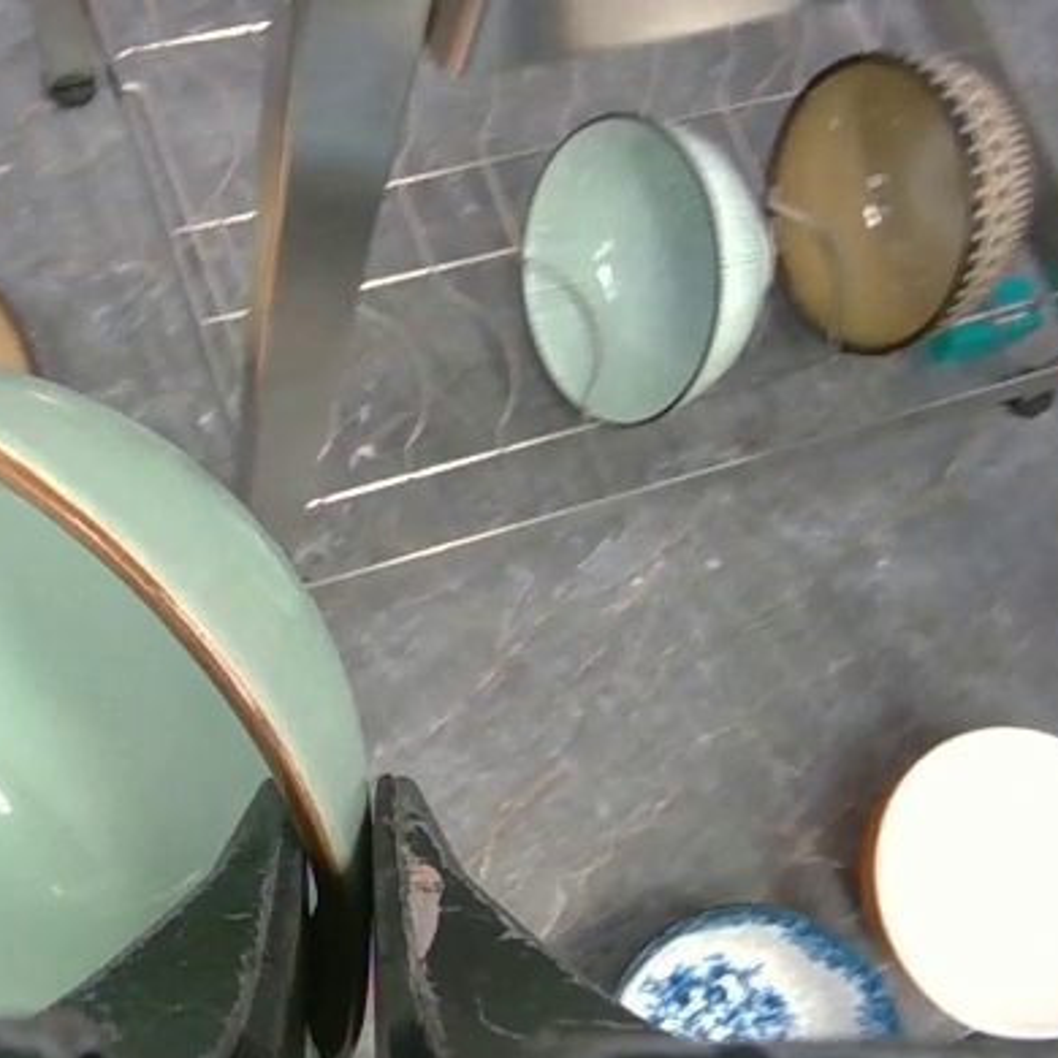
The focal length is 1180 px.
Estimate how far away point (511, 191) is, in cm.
53.9
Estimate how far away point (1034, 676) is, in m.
0.521
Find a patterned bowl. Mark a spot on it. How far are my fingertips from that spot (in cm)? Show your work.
Where the fingertips would meet: pixel (342, 802), depth ≈ 14.9 cm
Patterned bowl: pixel (750, 975), depth ≈ 46.3 cm
Forward = object depth - fingertip depth = 46.3 - 14.9 = 31.4 cm
Right of the fingertips ≈ 15.7 cm
Down from the fingertips ≈ 10.8 cm
Total distance = sqrt(forward^2 + right^2 + down^2) = sqrt(31.4^2 + 15.7^2 + 10.8^2) = 36.7 cm
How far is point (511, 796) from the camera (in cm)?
48.4
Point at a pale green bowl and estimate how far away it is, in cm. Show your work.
Pixel: (647, 231)
Opposite edges: (648, 120), (648, 419)
Apparent size = 419 - 120 = 299 px
Actual size ≈ 10.3 cm
Distance = focal length * actual size / apparent size = 1180 * 10.3 / 299 = 40.6 cm
